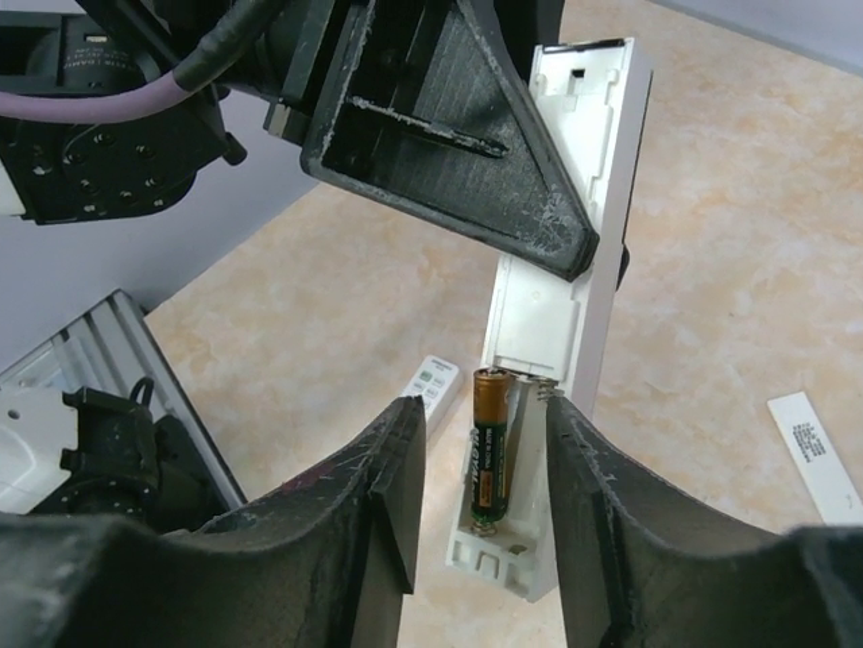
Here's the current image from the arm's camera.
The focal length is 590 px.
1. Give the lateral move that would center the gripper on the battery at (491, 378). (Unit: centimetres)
right: 0.2 cm
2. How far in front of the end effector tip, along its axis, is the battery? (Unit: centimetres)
1.1 cm
